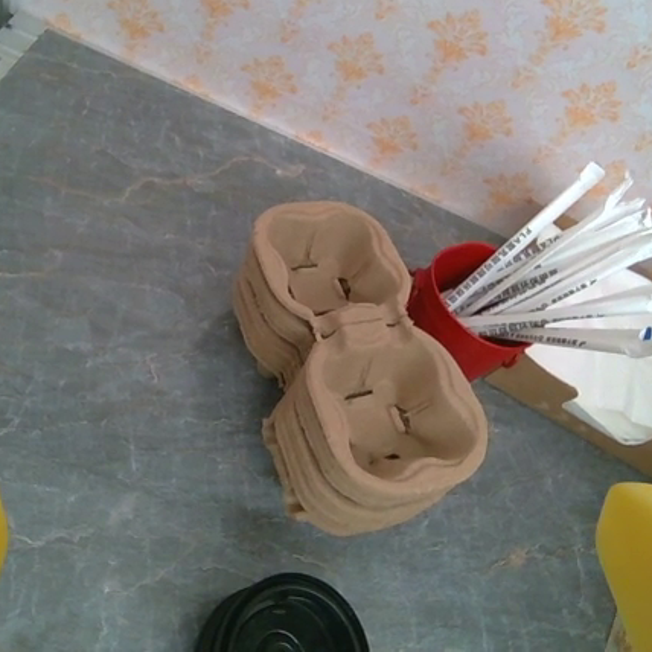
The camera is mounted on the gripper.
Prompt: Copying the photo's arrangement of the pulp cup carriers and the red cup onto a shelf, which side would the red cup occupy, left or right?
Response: right

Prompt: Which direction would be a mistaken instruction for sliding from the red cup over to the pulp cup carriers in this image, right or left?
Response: right

